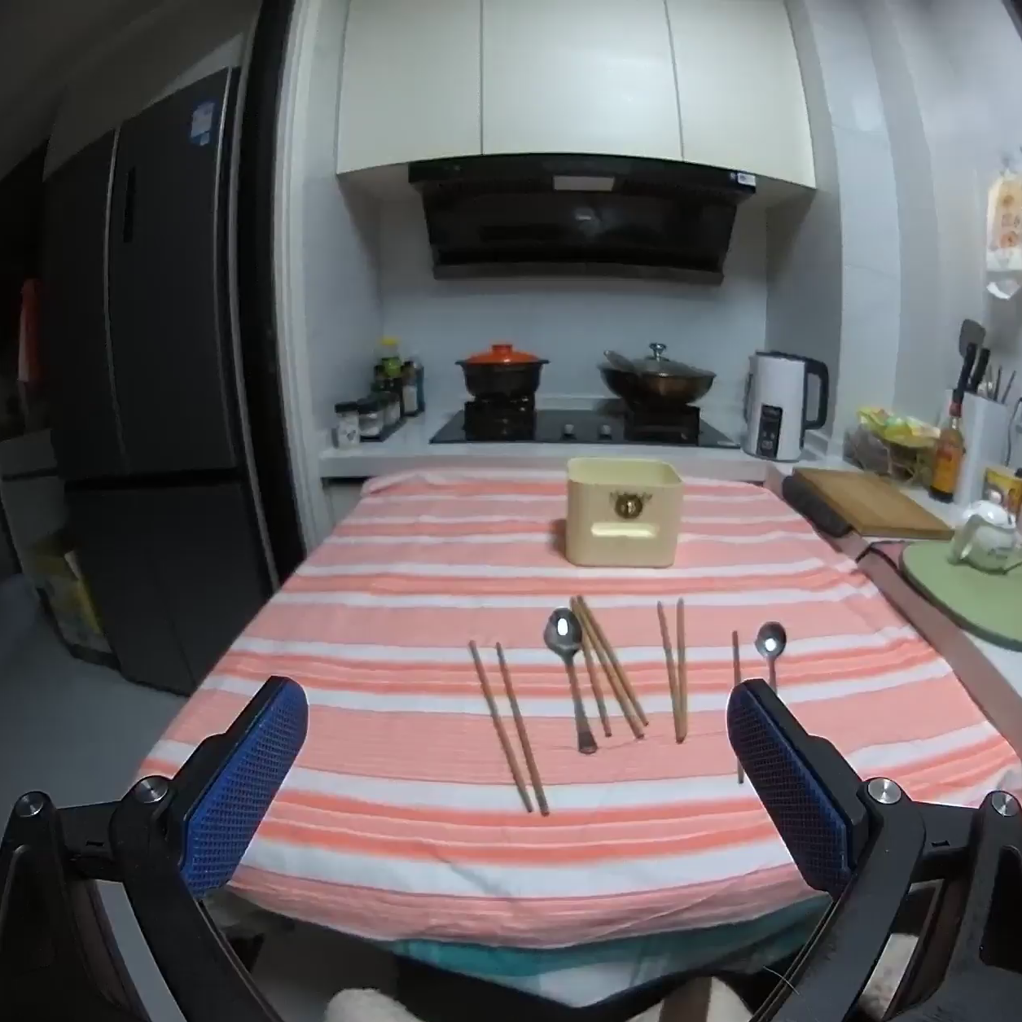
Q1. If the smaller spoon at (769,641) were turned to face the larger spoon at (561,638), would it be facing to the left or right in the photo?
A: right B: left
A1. B

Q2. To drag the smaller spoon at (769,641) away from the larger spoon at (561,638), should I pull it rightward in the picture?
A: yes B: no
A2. A

